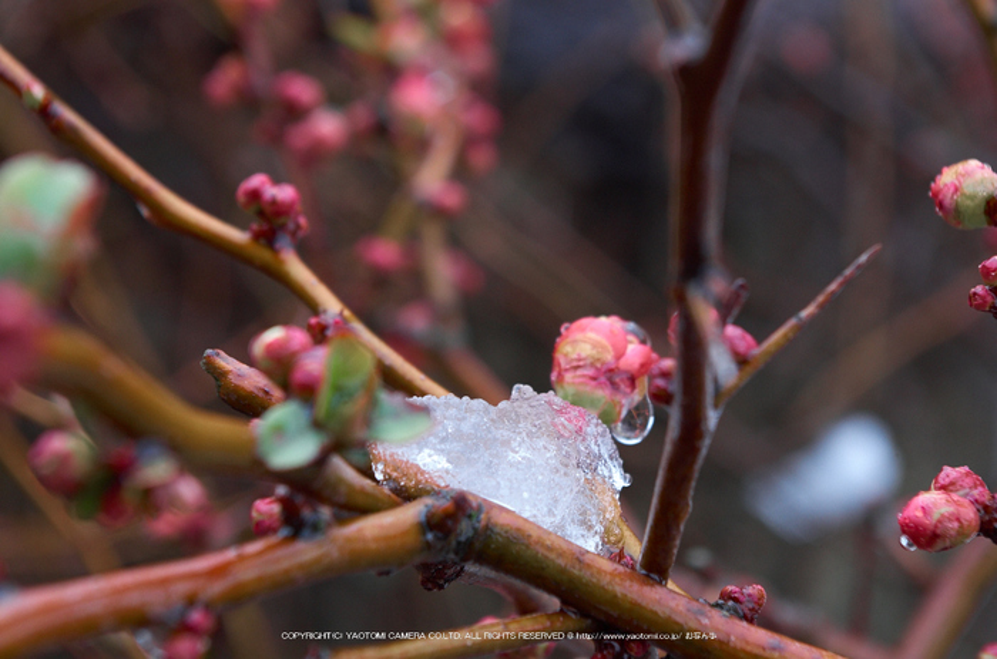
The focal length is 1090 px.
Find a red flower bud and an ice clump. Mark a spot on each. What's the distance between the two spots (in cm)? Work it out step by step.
Red flower bud: at (939, 521), depth: about 11.3 cm
Ice clump: at (519, 461), depth: about 12.4 cm
Gap across the image: about 4.4 cm
Depth gap = 12.4 - 11.3 = 1.1 cm
Straight-line distance = sqrt(gap across the image^2 + depth gap^2) = sqrt(4.4^2 + 1.1^2) = 4.5 cm
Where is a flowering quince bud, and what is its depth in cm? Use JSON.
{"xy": [601, 366], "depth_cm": 12.0}
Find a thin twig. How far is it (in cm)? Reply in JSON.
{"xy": [794, 326], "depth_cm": 10.5}
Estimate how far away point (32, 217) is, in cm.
7.1
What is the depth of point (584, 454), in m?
0.126
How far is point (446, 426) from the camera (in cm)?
12.1
